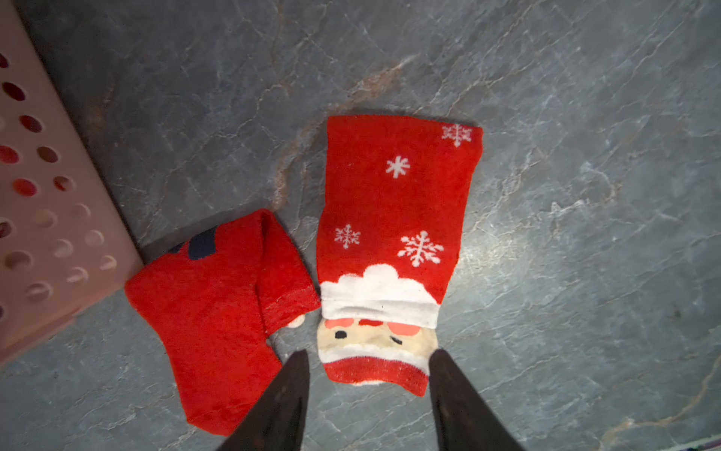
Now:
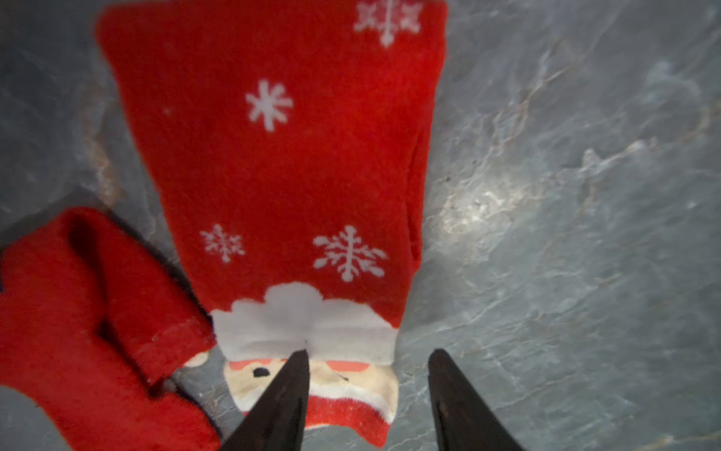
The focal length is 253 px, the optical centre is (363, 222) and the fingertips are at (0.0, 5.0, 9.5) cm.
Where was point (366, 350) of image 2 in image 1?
[419, 317]
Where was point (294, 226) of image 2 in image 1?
[392, 229]
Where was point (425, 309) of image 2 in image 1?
[457, 295]
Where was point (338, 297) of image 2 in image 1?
[407, 277]
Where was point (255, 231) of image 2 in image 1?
[369, 230]
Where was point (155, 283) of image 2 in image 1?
[291, 261]
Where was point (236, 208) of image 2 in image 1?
[363, 216]
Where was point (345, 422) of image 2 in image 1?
[395, 379]
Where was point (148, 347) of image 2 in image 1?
[274, 305]
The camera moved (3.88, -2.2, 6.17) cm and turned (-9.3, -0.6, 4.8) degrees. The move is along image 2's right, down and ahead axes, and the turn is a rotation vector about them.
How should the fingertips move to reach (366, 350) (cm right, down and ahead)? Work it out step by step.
In image 1: (419, 317)
Lens distortion: small
Corrected for the turn = (419, 317) rotated by (9.3, 0.6, -4.8) degrees = (425, 268)
Disparity in y = 268 - 350 = -82 px
Pixels from centre = 268 - 222 = 46 px
Depth = (focal length * move down - pixels from centre * move ahead) / disparity = (253 * (-2.2) - 46 * 6.17) / (-82) = (-556.6 - 283.82) / (-82) = -840.42 / (-82) = 10.2 cm
Right of the camera ≈ 0.1 cm
Down from the camera ≈ 4.9 cm
Offset = (right, down, depth) - fingertips = (0.1, 4.9, 10.2) - (0.0, 5.0, 9.5) = (0.1, -0.1, 0.7) cm
Between the fingers? maybe
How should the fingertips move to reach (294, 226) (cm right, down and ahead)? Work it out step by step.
In image 1: (392, 229)
Lens distortion: small
Corrected for the turn = (392, 229) rotated by (9.3, 0.6, -4.8) degrees = (394, 185)
Disparity in x = 394 - 294 = 100 px
Pixels from centre = 394 - 363 = 31 px
Depth = (focal length * move right - pixels from centre * move ahead) / disparity = (253 * 3.88 - 31 * 6.17) / 100 = (981.64 - 191.27) / 100 = 790.37 / 100 = 7.9 cm
Right of the camera = (x - centre x) * depth / focal length = (294 - 363) * 7.9 / 253 = -2.2 cm
Down from the camera = (y - centre y) * depth / focal length = (226 - 222) * 7.9 / 253 = 0.1 cm
Offset = (right, down, depth) - fingertips = (-2.2, 0.1, 7.9) - (0.0, 5.0, 9.5) = (-2.2, -4.9, -1.6) cm
Between the fingers? no
